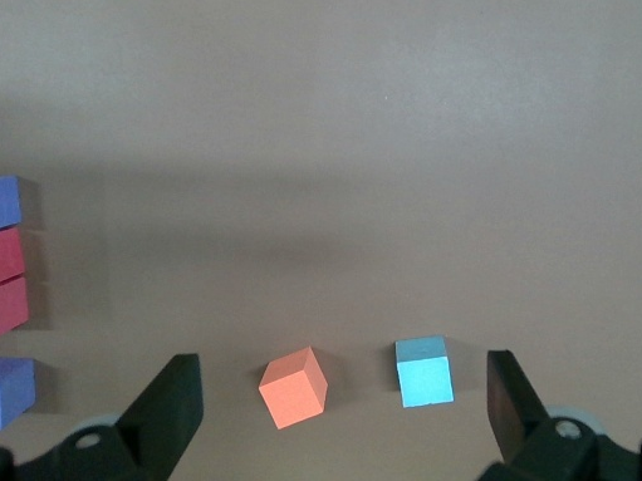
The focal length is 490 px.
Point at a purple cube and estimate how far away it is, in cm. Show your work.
Position in the image: (4, 389)
Edges: (3, 358), (3, 427)
Apparent size = 427 - 358 = 69 px
Actual size ≈ 8.6 cm
Depth = focal length * actual size / apparent size = 490 * 8.6 / 69 = 61.1 cm
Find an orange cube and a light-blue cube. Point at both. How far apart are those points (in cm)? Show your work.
Orange cube: pixel (294, 383), depth ≈ 57.3 cm
Light-blue cube: pixel (422, 362), depth ≈ 57.4 cm
Offset across the image ≈ 15.4 cm
Depth offset = 57.4 - 57.3 = 0.1 cm
Straight-line distance = sqrt(offset across the image^2 + depth offset^2) = sqrt(15.4^2 + 0.1^2) = 15.4 cm
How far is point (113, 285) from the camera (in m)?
0.623
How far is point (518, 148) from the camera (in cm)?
59.8
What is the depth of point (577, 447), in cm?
9.8
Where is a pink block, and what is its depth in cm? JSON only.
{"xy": [1, 304], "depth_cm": 58.2}
